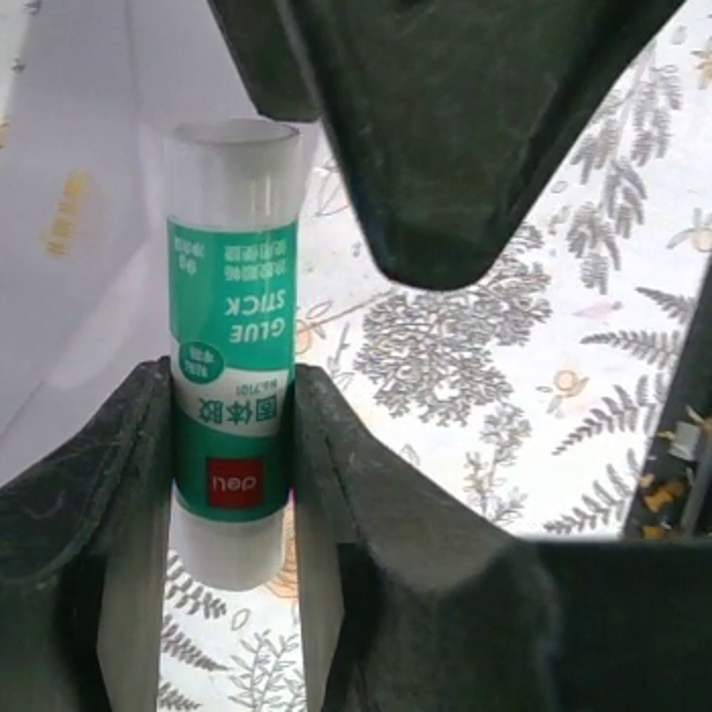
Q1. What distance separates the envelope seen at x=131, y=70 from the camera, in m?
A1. Roughly 0.317 m.

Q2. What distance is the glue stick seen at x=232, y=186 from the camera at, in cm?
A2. I'd estimate 11.7 cm.

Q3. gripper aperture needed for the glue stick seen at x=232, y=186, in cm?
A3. About 1.8 cm.

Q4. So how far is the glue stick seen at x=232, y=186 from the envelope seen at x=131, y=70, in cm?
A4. That's roughly 21.3 cm.

